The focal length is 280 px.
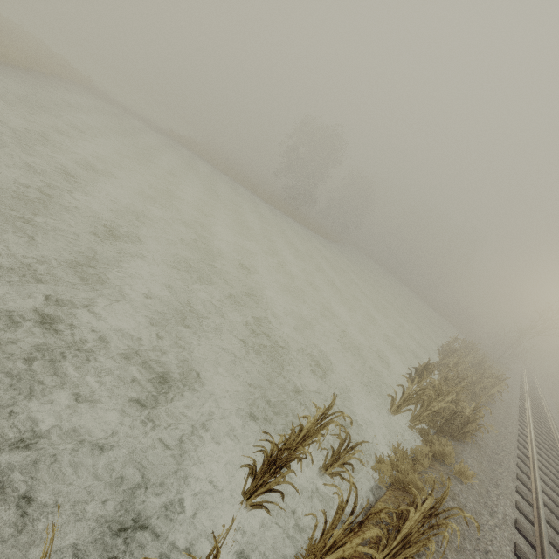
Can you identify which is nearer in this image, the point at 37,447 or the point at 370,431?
the point at 37,447

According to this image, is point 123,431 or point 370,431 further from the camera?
point 370,431

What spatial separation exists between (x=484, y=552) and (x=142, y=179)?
1709 cm

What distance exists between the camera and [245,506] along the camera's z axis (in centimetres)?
402

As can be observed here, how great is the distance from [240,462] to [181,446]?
3.49 feet

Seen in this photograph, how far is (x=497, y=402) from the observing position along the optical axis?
1571 centimetres

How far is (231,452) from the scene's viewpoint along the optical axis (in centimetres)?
478

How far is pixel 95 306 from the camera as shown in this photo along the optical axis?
222 inches

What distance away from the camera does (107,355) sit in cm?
491

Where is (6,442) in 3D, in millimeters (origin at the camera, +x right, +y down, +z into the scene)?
(-3164, 1888, 3240)

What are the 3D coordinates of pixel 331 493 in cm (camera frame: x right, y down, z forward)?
(98, 404, 527)

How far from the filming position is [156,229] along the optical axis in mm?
10289

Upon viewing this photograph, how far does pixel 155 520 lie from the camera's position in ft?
11.3

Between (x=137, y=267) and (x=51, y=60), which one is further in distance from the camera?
(x=51, y=60)

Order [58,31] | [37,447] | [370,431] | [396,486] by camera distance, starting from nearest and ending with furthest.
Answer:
[37,447] < [396,486] < [370,431] < [58,31]

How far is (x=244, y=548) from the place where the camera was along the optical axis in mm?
3760

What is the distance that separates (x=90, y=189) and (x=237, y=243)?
6.67 metres

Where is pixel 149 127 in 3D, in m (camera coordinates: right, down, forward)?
(-12.89, -15.06, 27.78)

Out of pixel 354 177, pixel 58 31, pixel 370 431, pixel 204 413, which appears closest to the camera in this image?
pixel 204 413

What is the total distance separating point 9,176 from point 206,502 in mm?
9277
